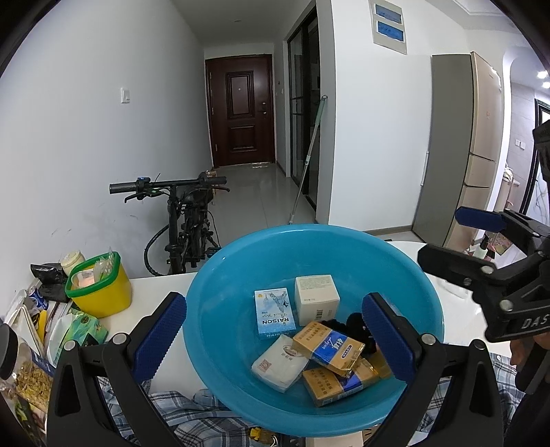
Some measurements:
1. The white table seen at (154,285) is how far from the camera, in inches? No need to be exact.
About 16in.
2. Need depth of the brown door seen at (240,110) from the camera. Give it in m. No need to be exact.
About 3.40m.
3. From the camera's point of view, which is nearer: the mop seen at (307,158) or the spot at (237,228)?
The mop seen at (307,158).
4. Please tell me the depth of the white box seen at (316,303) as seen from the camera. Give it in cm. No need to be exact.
About 28cm.
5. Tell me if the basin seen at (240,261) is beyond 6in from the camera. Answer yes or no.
Yes.
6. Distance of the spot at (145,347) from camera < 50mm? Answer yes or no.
No.
